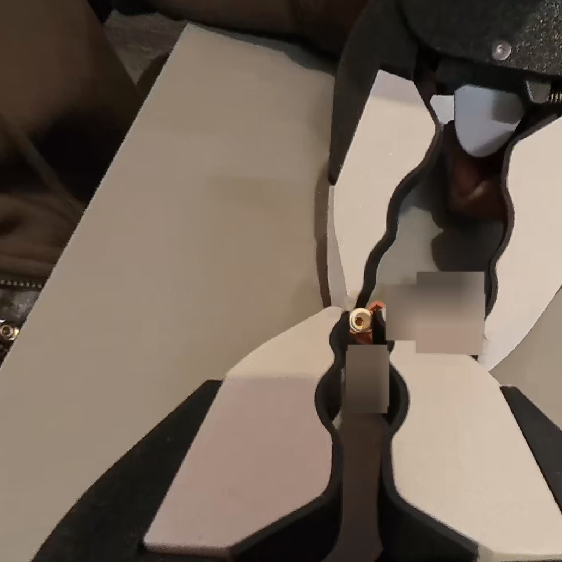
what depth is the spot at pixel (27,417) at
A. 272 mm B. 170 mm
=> B. 170 mm
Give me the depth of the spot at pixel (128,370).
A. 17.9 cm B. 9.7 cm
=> A. 17.9 cm
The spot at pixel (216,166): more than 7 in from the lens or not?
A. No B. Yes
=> B. Yes
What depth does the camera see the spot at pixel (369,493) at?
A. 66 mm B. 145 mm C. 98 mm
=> B. 145 mm
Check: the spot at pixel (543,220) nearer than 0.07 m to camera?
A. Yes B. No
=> B. No
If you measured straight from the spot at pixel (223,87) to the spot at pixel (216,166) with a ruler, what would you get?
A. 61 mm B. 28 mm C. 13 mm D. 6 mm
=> A. 61 mm
